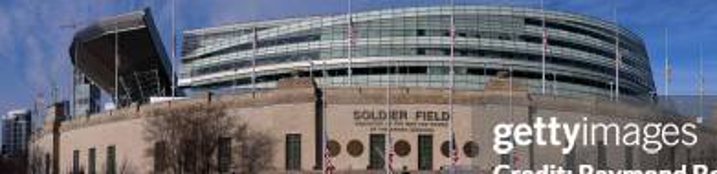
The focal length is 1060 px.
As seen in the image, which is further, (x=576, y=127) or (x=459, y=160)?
(x=459, y=160)

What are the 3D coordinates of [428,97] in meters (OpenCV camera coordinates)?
(5.14, 0.81, 77.94)

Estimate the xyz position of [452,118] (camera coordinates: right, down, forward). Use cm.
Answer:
(654, 218, 7384)

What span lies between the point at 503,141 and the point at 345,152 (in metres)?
56.8

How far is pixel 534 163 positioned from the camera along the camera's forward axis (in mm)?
21921

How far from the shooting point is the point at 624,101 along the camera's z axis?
1325 inches

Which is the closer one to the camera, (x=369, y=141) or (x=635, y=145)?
(x=635, y=145)

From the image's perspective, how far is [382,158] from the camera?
77.8 metres

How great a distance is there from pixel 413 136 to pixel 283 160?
9948 millimetres

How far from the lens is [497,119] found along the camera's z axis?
87.2ft

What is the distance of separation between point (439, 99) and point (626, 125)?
5576 cm

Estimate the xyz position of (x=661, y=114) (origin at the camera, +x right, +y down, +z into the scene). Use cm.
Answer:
(667, 61, 2322)

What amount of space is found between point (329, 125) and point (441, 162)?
8.86 meters

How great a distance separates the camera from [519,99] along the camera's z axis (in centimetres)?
6395

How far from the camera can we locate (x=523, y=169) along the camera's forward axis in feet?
73.2

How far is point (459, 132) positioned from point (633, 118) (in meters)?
52.6

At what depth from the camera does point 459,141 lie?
77303 mm

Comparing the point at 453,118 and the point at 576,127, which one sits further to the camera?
the point at 453,118

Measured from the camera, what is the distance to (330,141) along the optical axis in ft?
257

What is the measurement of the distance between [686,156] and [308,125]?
58.7m

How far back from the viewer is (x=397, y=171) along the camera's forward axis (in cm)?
7694
